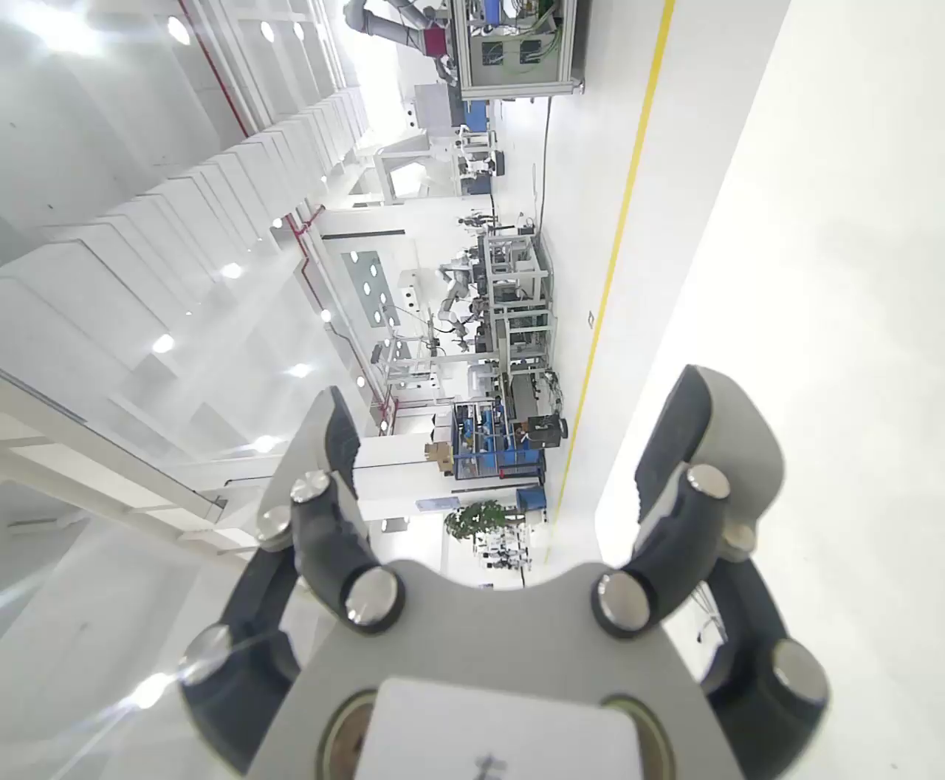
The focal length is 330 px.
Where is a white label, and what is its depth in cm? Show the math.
Location: (428, 730)
Endpoints: (369, 729), (635, 729)
Span in pixels = 635 - 369 = 266 px
True span ≈ 3.5 cm
Depth = focal length * true span / span in pixels = 330 * 3.5 / 266 = 4.3 cm
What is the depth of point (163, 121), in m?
3.805
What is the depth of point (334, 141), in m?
5.433
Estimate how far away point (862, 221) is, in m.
0.191
